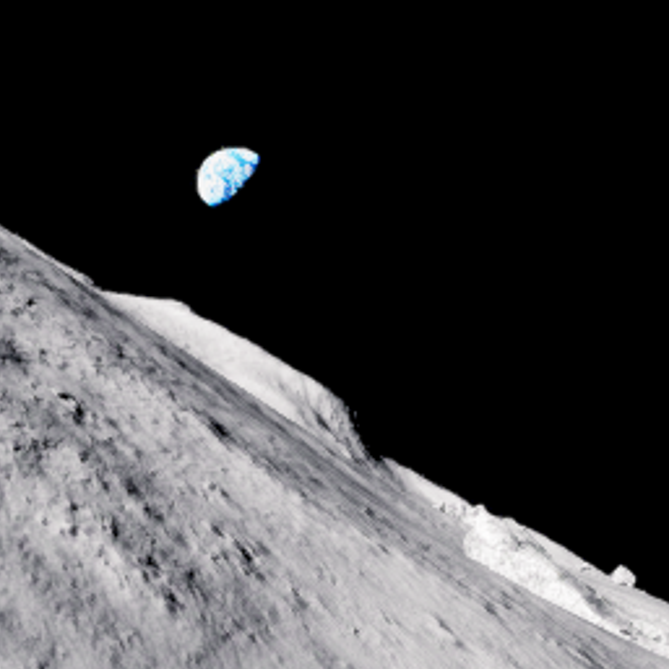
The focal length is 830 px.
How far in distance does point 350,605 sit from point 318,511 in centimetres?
1128

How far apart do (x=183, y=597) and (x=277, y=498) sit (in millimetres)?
15034

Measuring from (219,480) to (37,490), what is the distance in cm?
1194

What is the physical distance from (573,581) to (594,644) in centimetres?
3188

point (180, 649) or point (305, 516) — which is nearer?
point (180, 649)

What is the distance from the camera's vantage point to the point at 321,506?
120 feet

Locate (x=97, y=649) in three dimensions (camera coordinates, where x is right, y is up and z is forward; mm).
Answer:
(-3939, -5201, 13127)

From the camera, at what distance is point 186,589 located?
17593 millimetres

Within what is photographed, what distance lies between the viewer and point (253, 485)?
31.8 meters

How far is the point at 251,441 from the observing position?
45369 millimetres

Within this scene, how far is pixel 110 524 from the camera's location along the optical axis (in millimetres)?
18379

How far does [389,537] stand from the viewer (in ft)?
129

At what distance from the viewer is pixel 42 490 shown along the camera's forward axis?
58.1 ft

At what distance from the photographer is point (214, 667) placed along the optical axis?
1513 cm

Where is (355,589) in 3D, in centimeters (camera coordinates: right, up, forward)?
(43, -778, 2554)

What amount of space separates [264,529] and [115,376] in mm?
14438

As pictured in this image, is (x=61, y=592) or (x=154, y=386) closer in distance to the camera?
(x=61, y=592)

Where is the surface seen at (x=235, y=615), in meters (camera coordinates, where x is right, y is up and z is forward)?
(-2.26, -6.16, 17.92)

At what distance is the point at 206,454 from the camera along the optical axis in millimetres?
32355

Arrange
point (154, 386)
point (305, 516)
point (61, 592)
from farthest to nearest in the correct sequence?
point (154, 386) → point (305, 516) → point (61, 592)

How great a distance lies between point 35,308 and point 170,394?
27.8ft

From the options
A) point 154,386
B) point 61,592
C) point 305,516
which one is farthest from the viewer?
point 154,386
